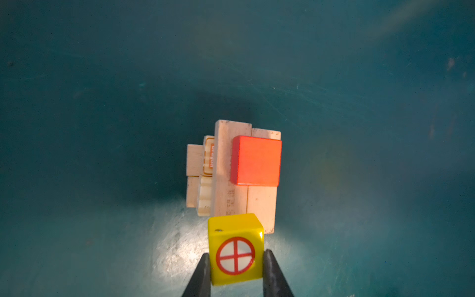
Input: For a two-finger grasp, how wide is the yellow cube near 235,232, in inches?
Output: About 1.1in
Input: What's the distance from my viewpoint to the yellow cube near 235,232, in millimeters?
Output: About 82mm
